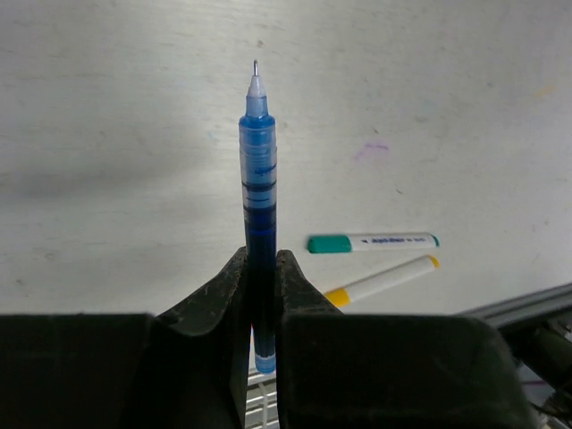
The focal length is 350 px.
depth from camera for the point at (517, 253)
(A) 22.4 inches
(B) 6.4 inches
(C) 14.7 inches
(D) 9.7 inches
(C)
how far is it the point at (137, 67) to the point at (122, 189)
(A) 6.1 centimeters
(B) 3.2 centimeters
(A)
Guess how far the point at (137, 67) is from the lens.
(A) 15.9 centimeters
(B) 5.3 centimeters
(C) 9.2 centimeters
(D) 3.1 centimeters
(A)
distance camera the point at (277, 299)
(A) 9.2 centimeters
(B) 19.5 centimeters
(A)
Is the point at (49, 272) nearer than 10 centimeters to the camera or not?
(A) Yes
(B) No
(B)
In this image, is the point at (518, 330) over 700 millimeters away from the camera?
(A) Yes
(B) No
(B)
